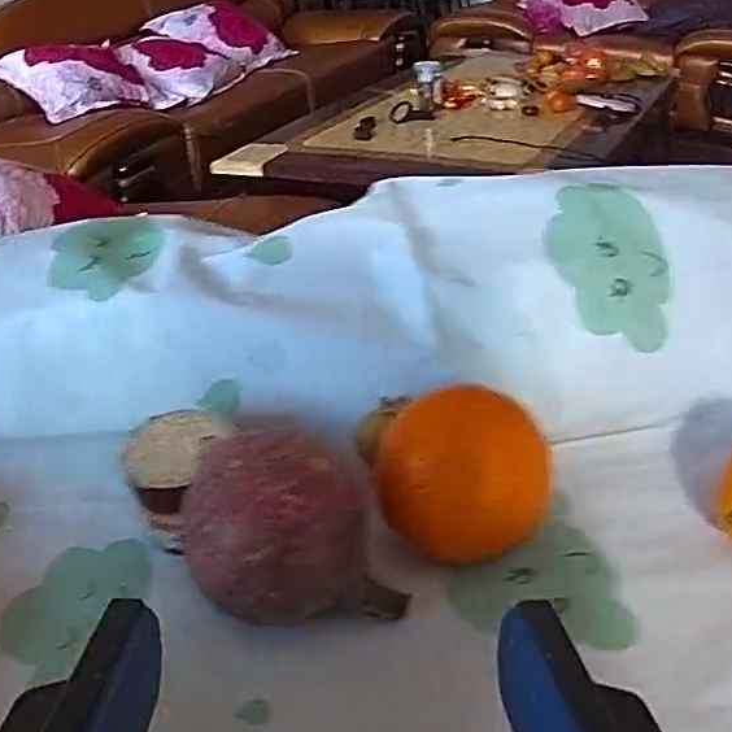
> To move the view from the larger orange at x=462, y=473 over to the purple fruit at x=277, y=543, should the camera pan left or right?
Left.
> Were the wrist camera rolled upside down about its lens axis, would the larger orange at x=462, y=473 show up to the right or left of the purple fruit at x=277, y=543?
Left.
